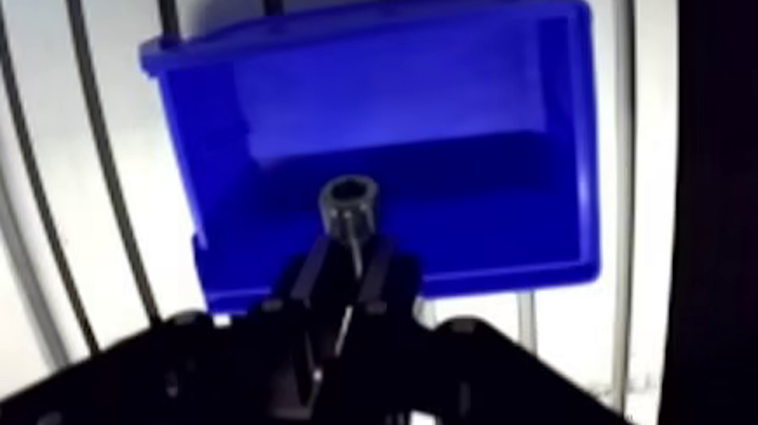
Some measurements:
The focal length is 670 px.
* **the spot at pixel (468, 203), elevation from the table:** 2.9 centimeters
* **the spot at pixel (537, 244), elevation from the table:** 6.0 centimeters
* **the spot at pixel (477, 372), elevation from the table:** 18.8 centimeters
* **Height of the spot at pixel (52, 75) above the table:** 0.0 centimeters
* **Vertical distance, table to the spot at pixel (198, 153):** 3.2 centimeters
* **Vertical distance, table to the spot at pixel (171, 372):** 18.7 centimeters
